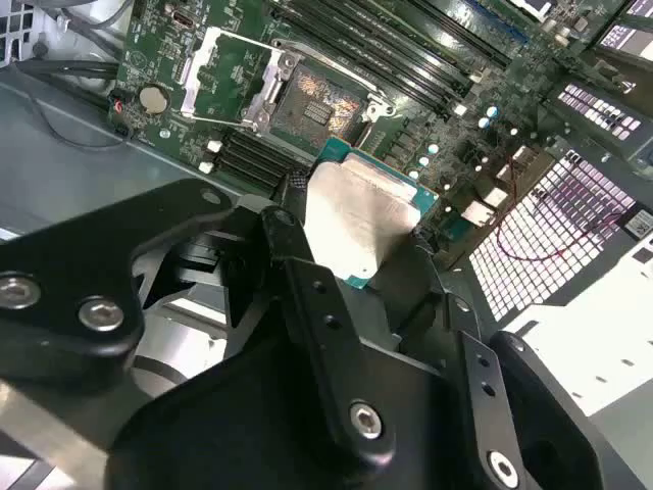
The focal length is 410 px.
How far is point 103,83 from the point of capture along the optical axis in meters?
0.316

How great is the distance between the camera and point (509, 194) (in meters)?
0.315

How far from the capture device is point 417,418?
0.076 m

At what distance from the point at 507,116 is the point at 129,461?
12.88 inches

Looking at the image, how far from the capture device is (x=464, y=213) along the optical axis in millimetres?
325

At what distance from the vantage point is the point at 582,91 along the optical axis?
0.264 m

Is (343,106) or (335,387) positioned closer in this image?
(335,387)

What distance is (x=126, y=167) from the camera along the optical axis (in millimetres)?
297

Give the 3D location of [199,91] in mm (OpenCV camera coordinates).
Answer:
(-94, -114, 302)

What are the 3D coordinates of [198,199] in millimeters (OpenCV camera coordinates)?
(-31, -11, 98)

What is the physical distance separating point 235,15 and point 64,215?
0.557 feet

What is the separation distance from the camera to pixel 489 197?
31.6 centimetres

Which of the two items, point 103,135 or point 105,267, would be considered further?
point 103,135

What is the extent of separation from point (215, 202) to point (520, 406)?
90 mm

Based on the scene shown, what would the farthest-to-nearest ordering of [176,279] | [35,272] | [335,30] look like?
[335,30]
[176,279]
[35,272]

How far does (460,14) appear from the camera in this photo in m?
0.266

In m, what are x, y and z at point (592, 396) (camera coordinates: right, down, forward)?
(0.356, 0.204, 0.531)

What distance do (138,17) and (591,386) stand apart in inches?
24.93

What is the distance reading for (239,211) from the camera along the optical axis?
111 millimetres

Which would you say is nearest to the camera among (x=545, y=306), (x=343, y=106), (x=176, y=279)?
(x=176, y=279)

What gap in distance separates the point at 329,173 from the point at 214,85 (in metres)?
0.204

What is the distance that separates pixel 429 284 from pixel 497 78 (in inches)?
9.09

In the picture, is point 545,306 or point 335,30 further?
point 335,30
